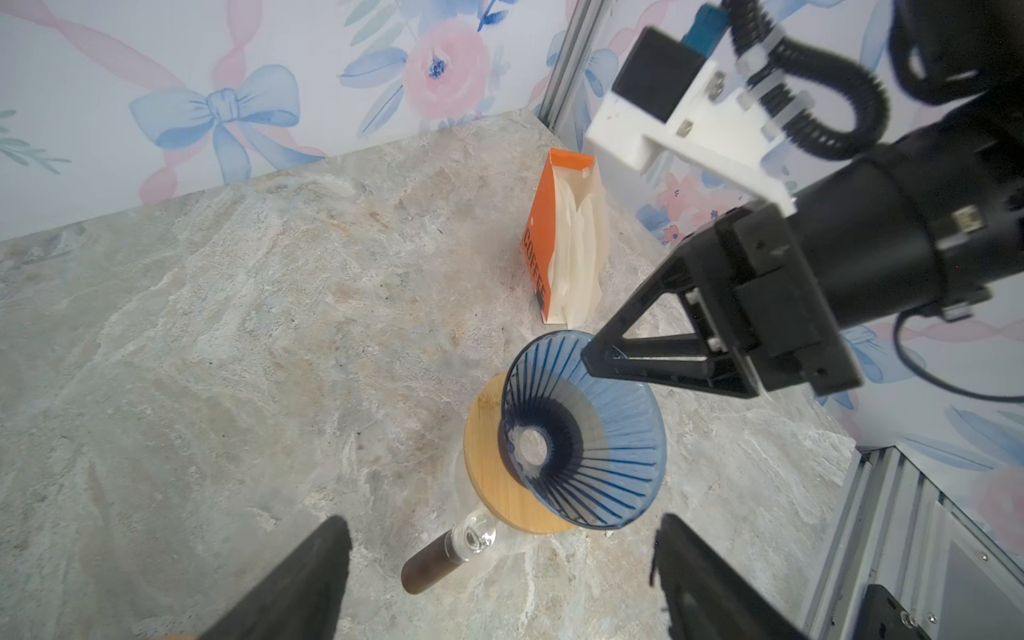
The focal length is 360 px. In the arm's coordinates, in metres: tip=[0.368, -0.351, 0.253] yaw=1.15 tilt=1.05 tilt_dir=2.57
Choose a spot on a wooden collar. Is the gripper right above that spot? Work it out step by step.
Wooden collar: at (487, 482)
Where the gripper would land: (435, 556)
Offset right in the picture ≈ 0.024 m
Offset up in the picture ≈ 0.035 m
Picture right, in the arm's axes = (cos(yaw), sin(yaw)) = (cos(1.15), sin(1.15)) = (0.408, 0.913)
Picture up, in the arm's axes = (-sin(yaw), cos(yaw)) = (-0.913, 0.408)
Move = offset right × picture right + offset up × picture up = 0.024 × (0.408, 0.913) + 0.035 × (-0.913, 0.408) = (-0.022, 0.036) m
New position = tip + move = (0.368, -0.351) + (-0.022, 0.036) = (0.346, -0.315) m
Distance to move = √((-0.022)² + 0.036²) = 0.042 m
Lined up (within 0.02 m)? 0.042 ≥ 0.02, so no
